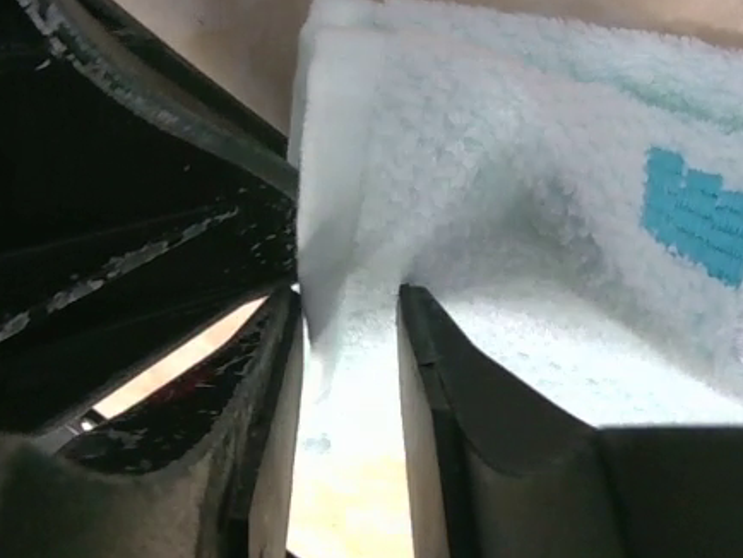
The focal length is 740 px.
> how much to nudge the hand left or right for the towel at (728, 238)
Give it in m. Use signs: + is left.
-0.060
